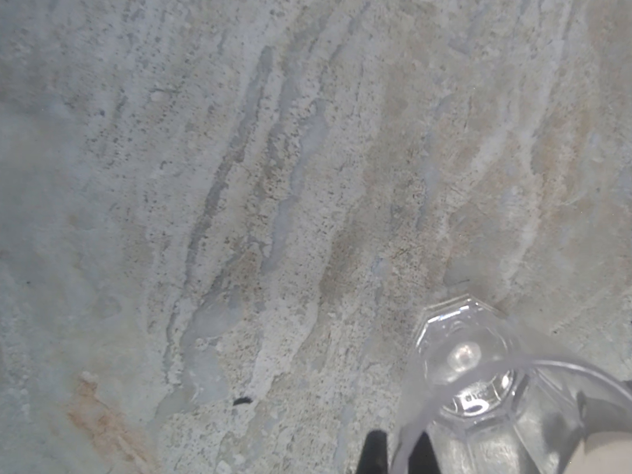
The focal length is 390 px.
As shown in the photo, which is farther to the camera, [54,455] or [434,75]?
[54,455]

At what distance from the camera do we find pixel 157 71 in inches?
6.80

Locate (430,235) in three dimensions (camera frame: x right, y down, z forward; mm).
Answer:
(46, 0, 151)

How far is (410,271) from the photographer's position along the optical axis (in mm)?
154

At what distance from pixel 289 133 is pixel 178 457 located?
5.28 inches

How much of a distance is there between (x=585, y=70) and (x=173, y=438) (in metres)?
0.22

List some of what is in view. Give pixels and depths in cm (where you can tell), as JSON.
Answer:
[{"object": "marble table", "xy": [216, 111], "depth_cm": 16.8}, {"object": "clear faceted glass", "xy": [483, 400]}]

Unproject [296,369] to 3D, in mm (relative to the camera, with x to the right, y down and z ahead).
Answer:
(-6, 51, 168)

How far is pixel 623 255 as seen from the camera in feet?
0.44

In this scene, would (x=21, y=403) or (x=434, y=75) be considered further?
(x=21, y=403)

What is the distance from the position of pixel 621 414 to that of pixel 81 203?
0.764 feet

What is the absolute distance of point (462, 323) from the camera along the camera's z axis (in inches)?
5.93

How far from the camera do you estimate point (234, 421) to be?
17.6 centimetres

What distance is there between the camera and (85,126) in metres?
0.18

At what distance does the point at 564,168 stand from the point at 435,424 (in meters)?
0.11

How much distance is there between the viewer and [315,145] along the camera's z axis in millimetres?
160

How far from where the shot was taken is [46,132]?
7.30 inches
